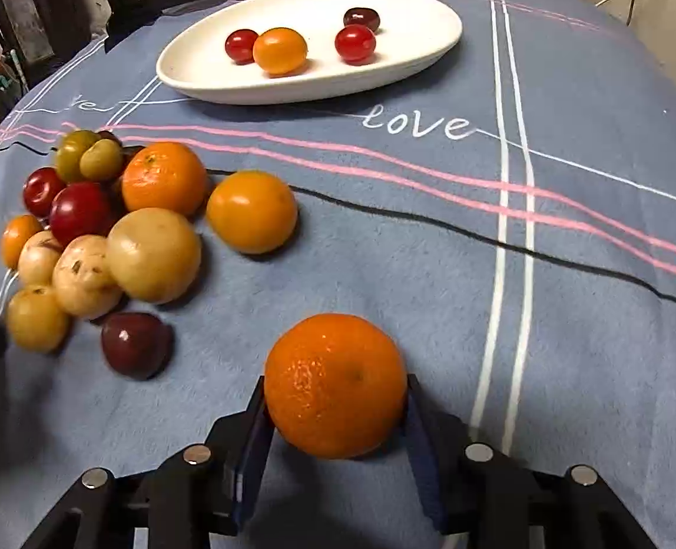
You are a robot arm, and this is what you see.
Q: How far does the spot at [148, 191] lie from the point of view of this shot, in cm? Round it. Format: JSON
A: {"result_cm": 16}
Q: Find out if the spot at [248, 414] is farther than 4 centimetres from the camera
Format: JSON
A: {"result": true}
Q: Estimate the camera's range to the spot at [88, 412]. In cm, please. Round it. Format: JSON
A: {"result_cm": 13}
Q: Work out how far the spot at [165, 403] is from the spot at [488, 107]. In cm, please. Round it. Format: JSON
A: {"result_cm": 24}
